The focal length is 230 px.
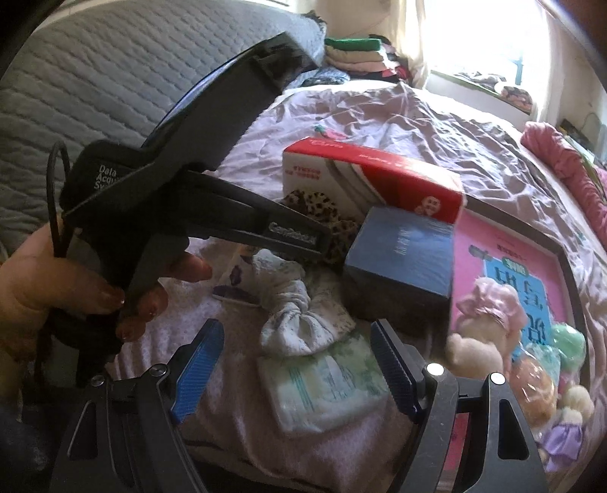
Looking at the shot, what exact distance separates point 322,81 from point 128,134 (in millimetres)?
1106

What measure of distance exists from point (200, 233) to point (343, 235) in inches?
5.00

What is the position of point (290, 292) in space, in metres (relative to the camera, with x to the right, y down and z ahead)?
(-0.006, 0.023, 0.162)

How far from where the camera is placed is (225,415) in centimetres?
12.7

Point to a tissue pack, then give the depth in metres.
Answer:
(326, 386), 0.126 metres

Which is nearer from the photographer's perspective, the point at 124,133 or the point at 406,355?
the point at 406,355

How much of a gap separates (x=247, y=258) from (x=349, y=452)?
177mm

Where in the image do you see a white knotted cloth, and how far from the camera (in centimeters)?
[299,322], 14.8 centimeters

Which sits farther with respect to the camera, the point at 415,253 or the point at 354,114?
the point at 354,114

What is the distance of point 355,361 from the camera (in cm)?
13.6

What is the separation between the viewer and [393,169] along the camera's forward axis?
0.182 metres

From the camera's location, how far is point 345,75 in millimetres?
1225

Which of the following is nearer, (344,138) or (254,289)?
(254,289)

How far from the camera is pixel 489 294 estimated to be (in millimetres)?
131

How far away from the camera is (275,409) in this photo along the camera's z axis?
0.119 m

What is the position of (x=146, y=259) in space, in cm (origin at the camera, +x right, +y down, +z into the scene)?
(-5.5, 0.0, 7.2)

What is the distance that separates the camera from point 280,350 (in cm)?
13.4

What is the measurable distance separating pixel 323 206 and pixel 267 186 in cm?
12.2

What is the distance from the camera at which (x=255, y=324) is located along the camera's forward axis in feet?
0.578
